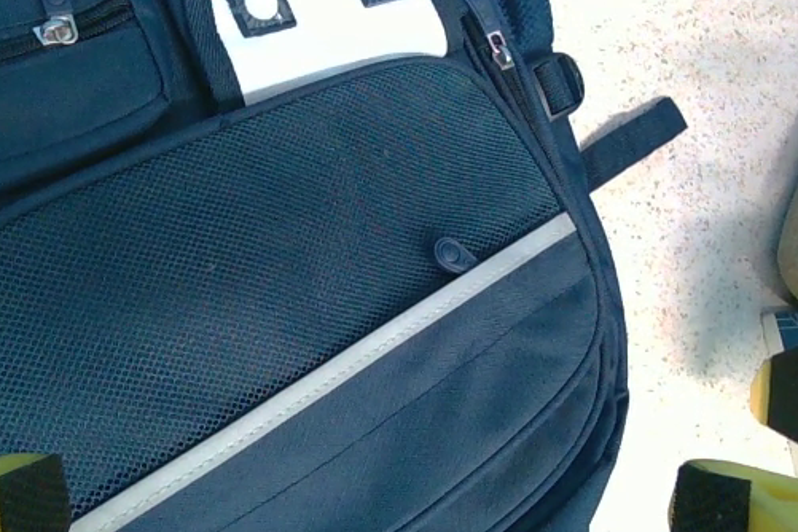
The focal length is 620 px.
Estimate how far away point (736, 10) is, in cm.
45.5
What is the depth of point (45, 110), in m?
0.210
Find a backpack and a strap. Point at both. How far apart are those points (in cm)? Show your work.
Backpack: pixel (222, 223), depth ≈ 22.0 cm
Strap: pixel (653, 128), depth ≈ 39.1 cm
Gap across the image ≈ 24.7 cm
Depth gap = 39.1 − 22.0 = 17.1 cm
Total distance = √(gap across the image² + depth gap²) = √(24.7² + 17.1²) = 30.0 cm
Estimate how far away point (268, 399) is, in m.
0.214
